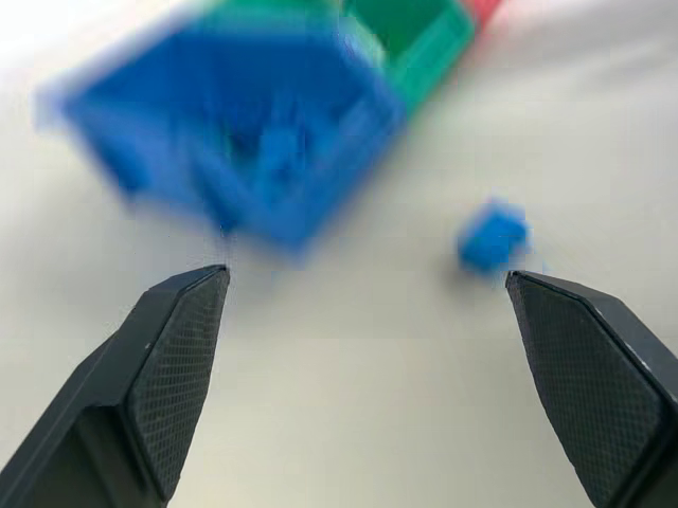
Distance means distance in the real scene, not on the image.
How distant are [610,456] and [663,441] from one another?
1.0 centimetres

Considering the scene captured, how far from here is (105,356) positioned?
62mm

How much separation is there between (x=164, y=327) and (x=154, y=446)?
18 mm

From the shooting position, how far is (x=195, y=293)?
8.0cm

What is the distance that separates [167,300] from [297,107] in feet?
0.757

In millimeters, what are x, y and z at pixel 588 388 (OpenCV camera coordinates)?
(43, 23, 71)

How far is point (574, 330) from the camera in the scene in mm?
75

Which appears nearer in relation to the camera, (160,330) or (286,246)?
(160,330)

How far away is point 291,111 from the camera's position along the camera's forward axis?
276 millimetres

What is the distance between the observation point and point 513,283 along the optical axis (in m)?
0.101

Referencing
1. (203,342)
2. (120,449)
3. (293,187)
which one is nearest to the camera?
(120,449)

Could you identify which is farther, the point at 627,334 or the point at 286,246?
the point at 286,246

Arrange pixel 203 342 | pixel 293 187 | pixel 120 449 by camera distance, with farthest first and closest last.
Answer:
pixel 293 187 → pixel 203 342 → pixel 120 449

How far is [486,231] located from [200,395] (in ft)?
0.505

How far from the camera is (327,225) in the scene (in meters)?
0.237

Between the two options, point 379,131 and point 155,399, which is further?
point 379,131

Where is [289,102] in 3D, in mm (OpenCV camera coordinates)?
(-33, -104, 282)

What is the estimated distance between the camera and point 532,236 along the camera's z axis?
206 millimetres

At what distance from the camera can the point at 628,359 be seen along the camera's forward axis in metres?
0.063

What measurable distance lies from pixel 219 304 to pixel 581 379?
0.247ft

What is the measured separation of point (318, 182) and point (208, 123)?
0.452 ft

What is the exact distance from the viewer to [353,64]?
0.236 m

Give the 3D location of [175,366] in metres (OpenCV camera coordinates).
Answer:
(-0.027, 0.019, 0.069)
